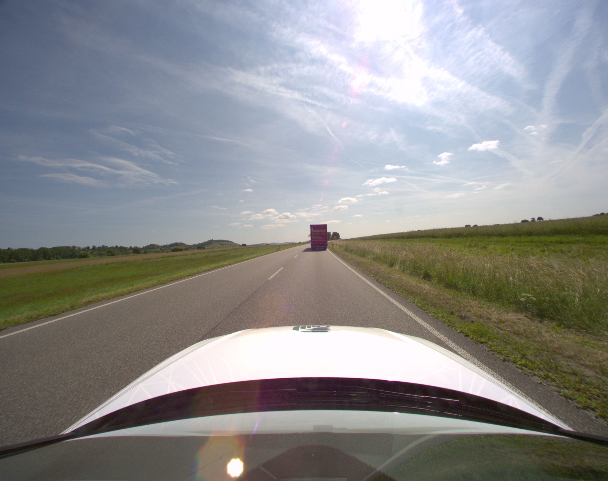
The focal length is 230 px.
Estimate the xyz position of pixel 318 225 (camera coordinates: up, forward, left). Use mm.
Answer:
(1978, 33629, -1501)

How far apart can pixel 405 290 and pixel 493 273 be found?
2.12 metres

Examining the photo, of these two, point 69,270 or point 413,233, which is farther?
point 69,270

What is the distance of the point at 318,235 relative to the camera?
33.8 metres

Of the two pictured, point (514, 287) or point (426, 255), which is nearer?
point (514, 287)

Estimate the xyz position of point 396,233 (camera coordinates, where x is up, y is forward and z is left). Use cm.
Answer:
(96, 4169, -1615)

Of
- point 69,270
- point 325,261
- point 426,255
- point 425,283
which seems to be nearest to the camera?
point 425,283

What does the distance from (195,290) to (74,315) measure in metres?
2.92

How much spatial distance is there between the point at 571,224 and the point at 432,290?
12.2m

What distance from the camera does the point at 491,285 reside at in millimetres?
5722

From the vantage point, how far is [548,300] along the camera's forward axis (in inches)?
167

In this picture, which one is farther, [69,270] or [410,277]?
[69,270]

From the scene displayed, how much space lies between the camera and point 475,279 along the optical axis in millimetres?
6484

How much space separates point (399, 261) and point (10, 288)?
1382 inches

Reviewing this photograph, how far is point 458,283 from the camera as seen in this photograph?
677cm

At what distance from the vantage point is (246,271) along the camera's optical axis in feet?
40.6

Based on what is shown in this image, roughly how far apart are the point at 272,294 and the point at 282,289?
1.77 feet

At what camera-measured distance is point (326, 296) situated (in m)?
6.12

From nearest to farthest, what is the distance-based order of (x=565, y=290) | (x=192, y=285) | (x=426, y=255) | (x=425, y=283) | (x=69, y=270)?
(x=565, y=290) < (x=425, y=283) < (x=192, y=285) < (x=426, y=255) < (x=69, y=270)

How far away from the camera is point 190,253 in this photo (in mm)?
71984

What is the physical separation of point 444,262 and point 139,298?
9836 millimetres

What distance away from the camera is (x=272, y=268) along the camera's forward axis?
13258 millimetres

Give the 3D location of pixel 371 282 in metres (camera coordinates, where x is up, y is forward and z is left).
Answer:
(-1.54, 8.16, -2.25)
